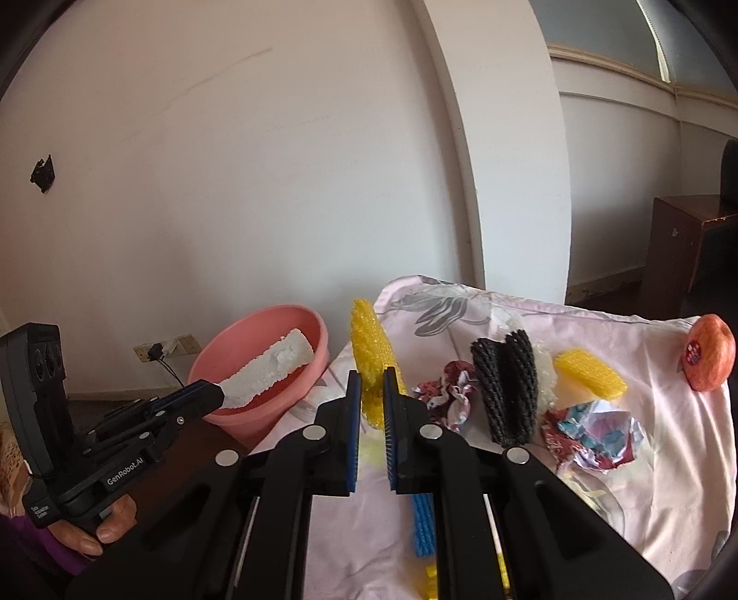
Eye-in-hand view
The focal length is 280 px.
Could you tell me how far apart the surface at (193, 172) and the surface at (410, 476) really are?
[A] 1.370 metres
[B] 0.517 metres
[C] 0.841 metres
[D] 2.231 metres
C
Could you tell me how far apart the surface at (229, 189) and the surface at (339, 333) really are?
[A] 0.330 metres
[B] 0.552 metres
B
Could you tell me how far apart the surface at (592, 425) and the surface at (299, 278) really are?
[A] 0.143 metres
[B] 0.764 metres
[C] 0.437 metres
[D] 0.250 metres
B
So how far away from us is the surface at (339, 333) in this picture?
[A] 0.595 metres
[B] 0.908 metres
B
